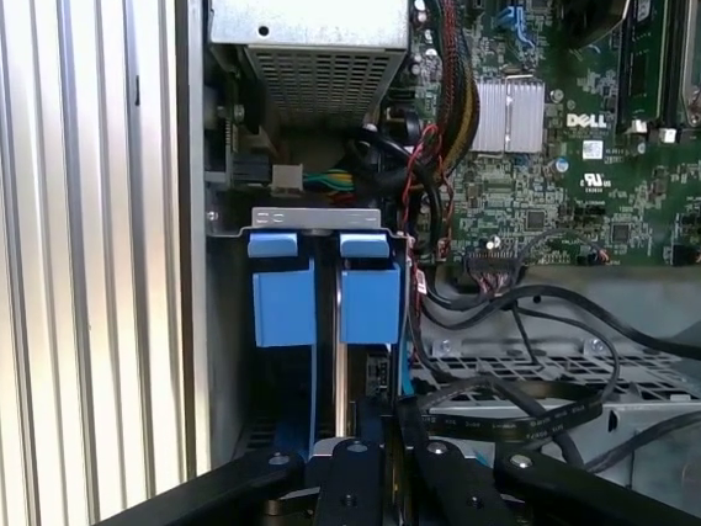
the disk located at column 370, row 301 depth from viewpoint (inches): 6.7
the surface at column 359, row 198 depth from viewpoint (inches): 9.9
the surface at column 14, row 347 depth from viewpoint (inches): 12.4
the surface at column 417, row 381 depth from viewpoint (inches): 10.9
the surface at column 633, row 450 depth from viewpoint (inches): 9.1
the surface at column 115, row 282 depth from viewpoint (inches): 12.7
